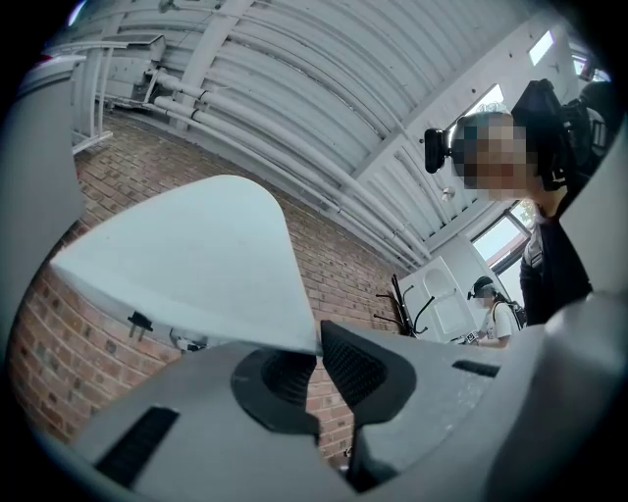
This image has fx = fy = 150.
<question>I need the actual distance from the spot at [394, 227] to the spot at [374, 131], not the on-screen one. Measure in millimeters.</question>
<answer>approximately 1095 mm</answer>
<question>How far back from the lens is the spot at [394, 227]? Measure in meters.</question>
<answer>approximately 1.649 m</answer>
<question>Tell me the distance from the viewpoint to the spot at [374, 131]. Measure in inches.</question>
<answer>approximately 47.8 in</answer>
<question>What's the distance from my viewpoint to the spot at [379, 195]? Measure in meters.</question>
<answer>approximately 1.743 m</answer>
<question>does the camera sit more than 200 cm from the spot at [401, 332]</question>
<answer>no</answer>
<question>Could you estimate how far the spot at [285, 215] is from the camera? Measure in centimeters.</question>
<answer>approximately 109.5 cm</answer>
